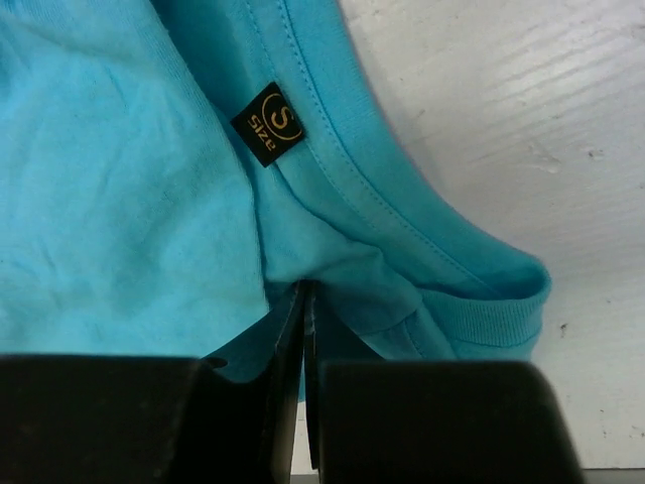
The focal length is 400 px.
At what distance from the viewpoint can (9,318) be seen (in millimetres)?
186

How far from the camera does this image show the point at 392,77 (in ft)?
0.330

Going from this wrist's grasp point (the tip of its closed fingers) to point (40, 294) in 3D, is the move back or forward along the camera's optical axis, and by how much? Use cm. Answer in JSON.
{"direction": "forward", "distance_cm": 2.3}

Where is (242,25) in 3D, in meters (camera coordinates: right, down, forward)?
(-0.021, -0.059, 0.103)

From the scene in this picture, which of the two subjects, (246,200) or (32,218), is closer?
(246,200)

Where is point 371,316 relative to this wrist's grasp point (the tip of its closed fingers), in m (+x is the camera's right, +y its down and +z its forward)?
(0.023, 0.007, -0.014)

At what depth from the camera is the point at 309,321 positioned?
104mm

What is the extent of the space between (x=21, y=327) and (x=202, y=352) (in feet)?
0.314

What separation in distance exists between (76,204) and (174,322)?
2.31 inches

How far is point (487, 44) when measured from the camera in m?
0.091

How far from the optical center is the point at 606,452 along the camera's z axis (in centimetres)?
16.0

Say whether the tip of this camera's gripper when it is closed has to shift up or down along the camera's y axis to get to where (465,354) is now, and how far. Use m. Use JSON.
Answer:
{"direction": "down", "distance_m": 0.019}

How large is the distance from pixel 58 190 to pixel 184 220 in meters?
0.050

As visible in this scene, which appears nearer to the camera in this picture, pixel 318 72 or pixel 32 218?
pixel 318 72

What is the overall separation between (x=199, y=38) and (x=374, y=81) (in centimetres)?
5.0

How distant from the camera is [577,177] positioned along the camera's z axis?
103mm

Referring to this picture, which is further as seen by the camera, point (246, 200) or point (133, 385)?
point (246, 200)

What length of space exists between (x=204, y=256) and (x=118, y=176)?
39 millimetres

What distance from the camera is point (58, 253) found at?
0.157m

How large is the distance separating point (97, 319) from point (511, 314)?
0.167 metres

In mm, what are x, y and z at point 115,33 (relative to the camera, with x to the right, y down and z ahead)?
(-57, -59, 107)

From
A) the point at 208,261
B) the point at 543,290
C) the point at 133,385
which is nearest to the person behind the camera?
the point at 133,385

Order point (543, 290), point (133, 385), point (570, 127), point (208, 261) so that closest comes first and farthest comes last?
point (133, 385), point (570, 127), point (543, 290), point (208, 261)

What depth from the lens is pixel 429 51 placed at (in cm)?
9.5

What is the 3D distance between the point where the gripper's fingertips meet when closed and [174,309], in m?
0.056

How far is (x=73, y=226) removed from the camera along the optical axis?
0.149 metres

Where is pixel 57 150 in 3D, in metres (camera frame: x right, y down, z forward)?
(-0.091, -0.033, 0.134)
